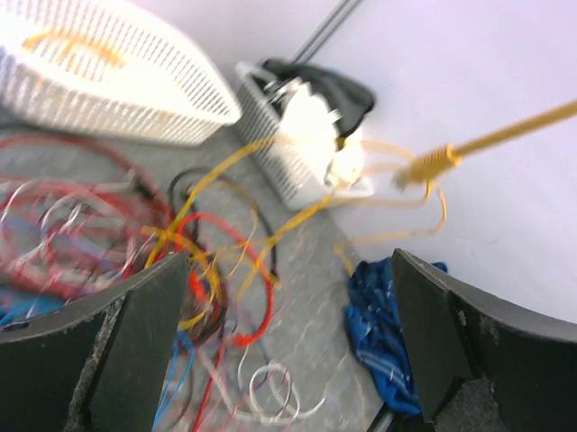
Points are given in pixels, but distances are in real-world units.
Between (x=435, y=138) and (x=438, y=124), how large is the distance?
0.093 ft

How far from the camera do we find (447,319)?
9.5 centimetres

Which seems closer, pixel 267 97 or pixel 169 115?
pixel 169 115

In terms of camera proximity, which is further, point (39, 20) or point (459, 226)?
point (459, 226)

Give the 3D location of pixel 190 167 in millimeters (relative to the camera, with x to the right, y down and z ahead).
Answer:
(-163, -78, 560)

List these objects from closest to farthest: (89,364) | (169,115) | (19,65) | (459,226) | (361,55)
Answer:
(89,364), (19,65), (169,115), (459,226), (361,55)

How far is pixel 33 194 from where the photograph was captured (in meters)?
0.344

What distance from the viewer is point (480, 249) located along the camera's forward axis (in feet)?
2.328

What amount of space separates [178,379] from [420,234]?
0.597m

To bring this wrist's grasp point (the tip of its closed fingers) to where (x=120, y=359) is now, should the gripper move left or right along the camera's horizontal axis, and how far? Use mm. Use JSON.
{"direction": "left", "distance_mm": 43}

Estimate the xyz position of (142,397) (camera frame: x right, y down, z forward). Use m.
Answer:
(-0.045, 0.054, 0.104)

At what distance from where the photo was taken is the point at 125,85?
570mm

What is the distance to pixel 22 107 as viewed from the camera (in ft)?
1.241

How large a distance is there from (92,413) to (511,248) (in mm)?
765

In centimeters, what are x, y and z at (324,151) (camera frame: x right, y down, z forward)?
(6.0, -13.0, 70.0)

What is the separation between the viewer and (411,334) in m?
0.125

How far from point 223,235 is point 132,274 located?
0.562 feet

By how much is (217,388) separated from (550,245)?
0.637 m

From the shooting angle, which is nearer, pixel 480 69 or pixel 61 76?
pixel 61 76

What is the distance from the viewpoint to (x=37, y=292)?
10.89 inches

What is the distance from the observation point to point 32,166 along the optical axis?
36.6 cm

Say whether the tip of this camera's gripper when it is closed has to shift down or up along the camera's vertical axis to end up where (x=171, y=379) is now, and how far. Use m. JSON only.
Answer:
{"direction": "down", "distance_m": 0.133}

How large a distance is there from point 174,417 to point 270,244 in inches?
12.19

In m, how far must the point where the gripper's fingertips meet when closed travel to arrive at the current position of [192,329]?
0.264

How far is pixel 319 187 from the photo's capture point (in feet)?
2.101

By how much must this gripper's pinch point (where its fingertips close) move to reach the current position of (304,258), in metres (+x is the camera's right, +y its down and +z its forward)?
(0.021, 0.055, 0.480)

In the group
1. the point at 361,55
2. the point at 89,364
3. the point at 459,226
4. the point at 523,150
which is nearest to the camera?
the point at 89,364
